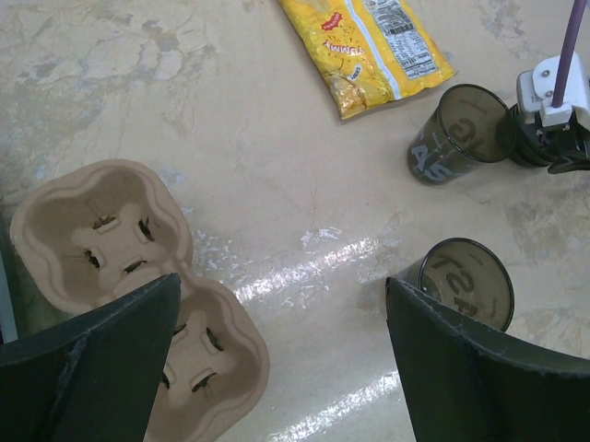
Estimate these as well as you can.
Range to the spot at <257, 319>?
34.0 cm

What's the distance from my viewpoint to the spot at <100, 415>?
8.8 cm

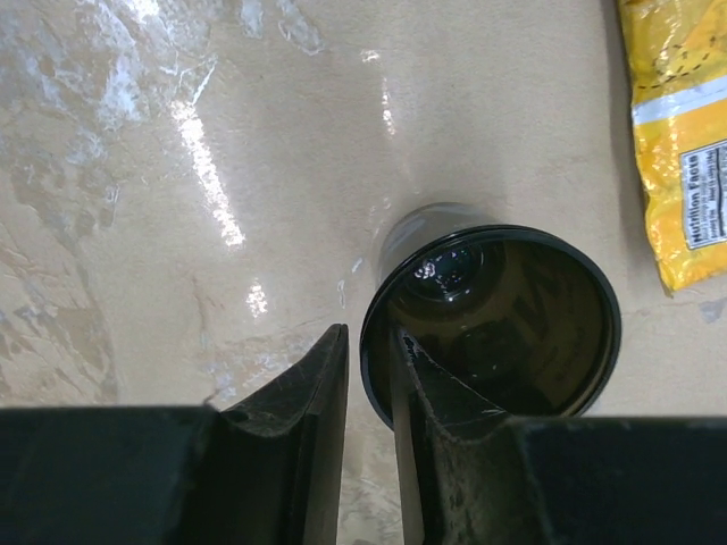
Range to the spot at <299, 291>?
24.7 cm

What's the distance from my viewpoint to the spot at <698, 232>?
21.7 cm

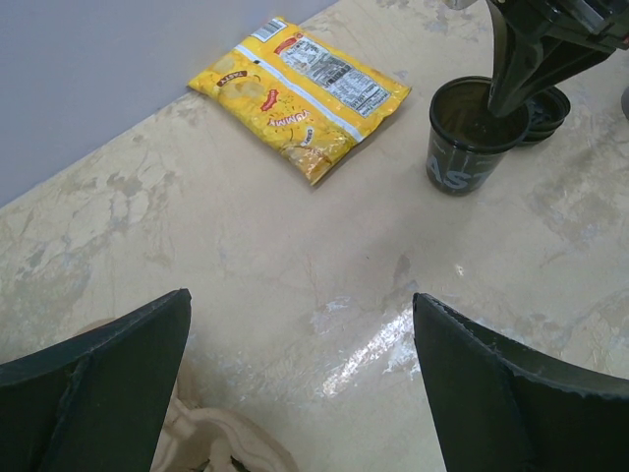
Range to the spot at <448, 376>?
10.9 cm

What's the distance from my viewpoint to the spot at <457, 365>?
10.2 cm

